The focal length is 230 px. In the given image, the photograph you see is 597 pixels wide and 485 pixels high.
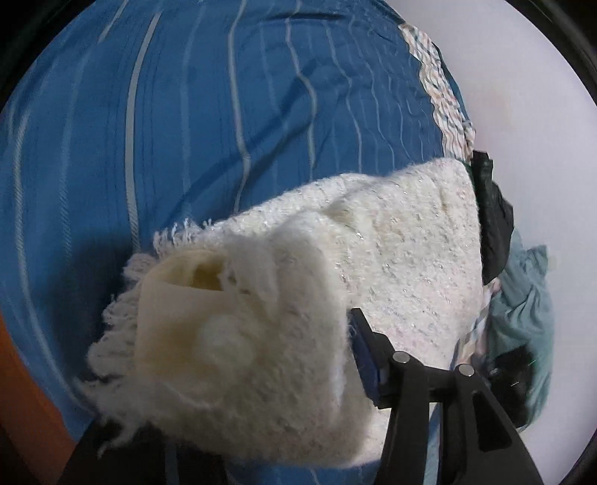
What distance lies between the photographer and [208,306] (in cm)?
8.0

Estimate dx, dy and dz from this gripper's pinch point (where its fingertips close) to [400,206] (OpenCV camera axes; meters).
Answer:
(0.065, -0.065, 0.006)

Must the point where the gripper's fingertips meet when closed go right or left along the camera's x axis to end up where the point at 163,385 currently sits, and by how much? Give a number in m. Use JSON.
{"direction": "left", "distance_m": 0.049}

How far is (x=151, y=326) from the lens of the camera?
0.234ft

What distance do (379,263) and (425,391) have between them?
8.4 cm

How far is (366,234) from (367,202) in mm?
19

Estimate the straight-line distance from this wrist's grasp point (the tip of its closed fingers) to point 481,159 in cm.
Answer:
57.2

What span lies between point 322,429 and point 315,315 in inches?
2.03

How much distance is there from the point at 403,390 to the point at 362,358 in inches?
1.13

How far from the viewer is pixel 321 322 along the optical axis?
3.41 inches

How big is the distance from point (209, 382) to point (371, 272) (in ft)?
0.315

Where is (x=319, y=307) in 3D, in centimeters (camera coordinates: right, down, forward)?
(0.8, 2.1, 8.8)

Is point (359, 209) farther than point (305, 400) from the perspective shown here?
Yes

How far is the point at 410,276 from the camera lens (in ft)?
0.472

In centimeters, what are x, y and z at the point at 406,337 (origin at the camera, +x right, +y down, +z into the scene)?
(7.4, 5.8, 13.9)

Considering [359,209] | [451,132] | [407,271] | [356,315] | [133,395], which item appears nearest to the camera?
[133,395]

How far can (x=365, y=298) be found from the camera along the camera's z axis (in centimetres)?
11.9

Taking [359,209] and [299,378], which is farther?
[359,209]

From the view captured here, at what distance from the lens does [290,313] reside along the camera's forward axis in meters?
0.084

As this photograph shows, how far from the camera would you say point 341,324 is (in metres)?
0.092

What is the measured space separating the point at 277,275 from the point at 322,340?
0.031 m

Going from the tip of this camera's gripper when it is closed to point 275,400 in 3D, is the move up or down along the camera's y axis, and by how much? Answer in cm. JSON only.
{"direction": "down", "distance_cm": 2.0}

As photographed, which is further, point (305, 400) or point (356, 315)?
point (356, 315)

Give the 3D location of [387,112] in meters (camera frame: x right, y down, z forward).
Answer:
(0.122, -0.195, 0.258)

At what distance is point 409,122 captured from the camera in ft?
0.993

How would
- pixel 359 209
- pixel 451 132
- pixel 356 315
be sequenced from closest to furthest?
1. pixel 356 315
2. pixel 359 209
3. pixel 451 132

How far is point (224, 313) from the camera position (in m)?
0.080
